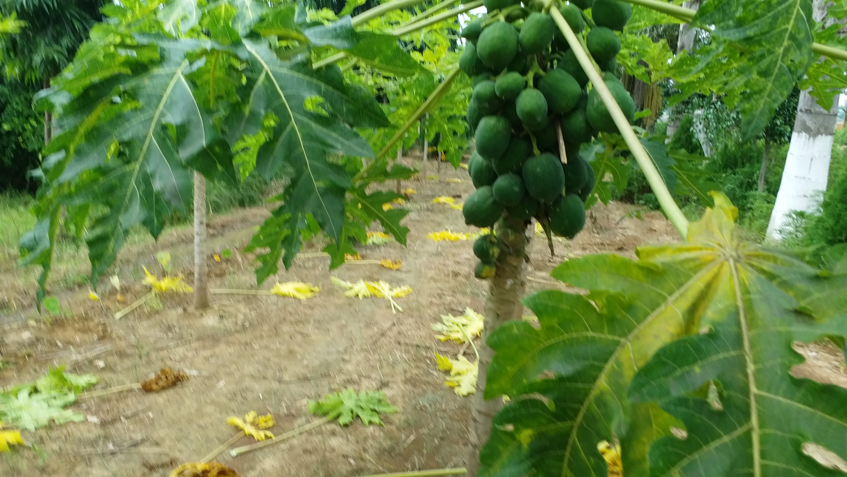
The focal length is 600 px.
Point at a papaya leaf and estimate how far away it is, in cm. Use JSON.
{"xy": [384, 54], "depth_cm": 157.1}
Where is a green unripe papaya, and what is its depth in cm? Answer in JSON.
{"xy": [602, 112], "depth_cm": 153.2}
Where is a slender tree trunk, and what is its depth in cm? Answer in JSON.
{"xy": [199, 243], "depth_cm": 382.2}
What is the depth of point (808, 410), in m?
1.18
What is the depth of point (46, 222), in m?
1.60
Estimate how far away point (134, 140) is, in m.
1.48
